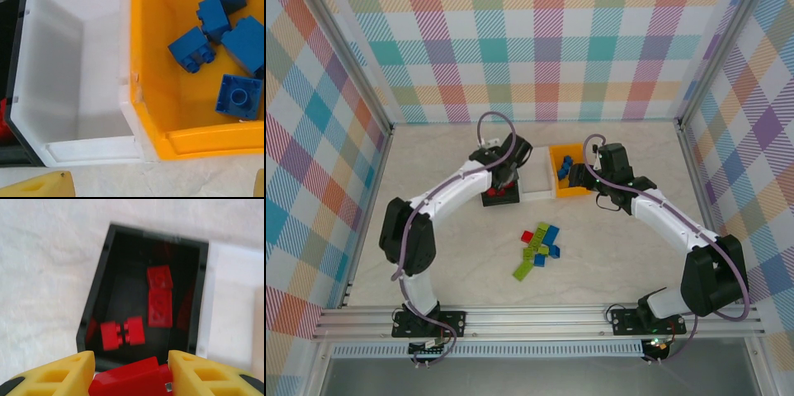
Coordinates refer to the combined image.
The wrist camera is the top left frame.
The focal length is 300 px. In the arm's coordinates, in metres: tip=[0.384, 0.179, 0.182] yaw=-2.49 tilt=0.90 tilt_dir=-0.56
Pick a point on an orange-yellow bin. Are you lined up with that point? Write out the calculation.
Orange-yellow bin: pixel (238, 141)
Where the gripper would land if lowered vertically: (248, 185)
Offset right in the picture ≈ 0.002 m
Offset up in the picture ≈ 0.030 m
Picture right, in the arm's axes = (cos(yaw), sin(yaw)) = (cos(-2.49), sin(-2.49)) = (-0.795, -0.606)
Picture up, in the arm's axes = (-sin(yaw), cos(yaw)) = (0.606, -0.795)
Move = offset right × picture right + offset up × picture up = 0.002 × (-0.795, -0.606) + 0.030 × (0.606, -0.795) = (0.017, -0.025) m
New position = tip + move = (0.384, 0.179) + (0.017, -0.025) = (0.401, 0.154) m
Length of the move = √(0.017² + (-0.025)²) = 0.030 m
Lined up (within 0.02 m)? 0.030 ≥ 0.02, so no
